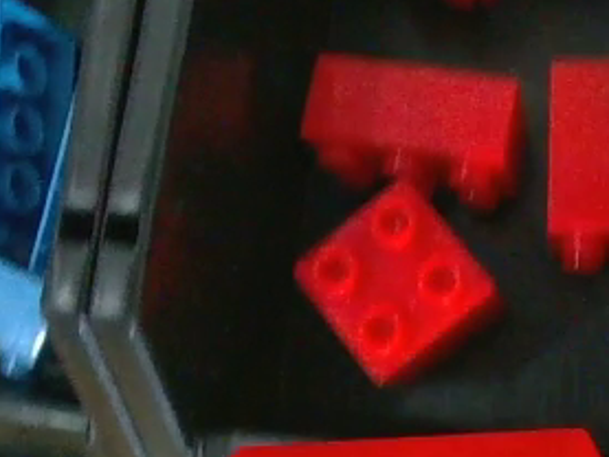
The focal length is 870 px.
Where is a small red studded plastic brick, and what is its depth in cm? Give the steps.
Location: (392, 282)
Edge pixels: (338, 332), (456, 241)
Apparent size = sqrt((456 - 338)^2 + (332 - 241)^2) = 149 px
Real size: about 3.1 cm
Depth = focal length * real size / apparent size = 870 * 3.1 / 149 = 18.1 cm
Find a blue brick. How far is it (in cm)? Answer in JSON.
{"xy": [5, 62], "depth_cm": 22.4}
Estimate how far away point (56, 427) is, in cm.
18.8
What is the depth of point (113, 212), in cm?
15.5
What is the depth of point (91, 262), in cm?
15.5
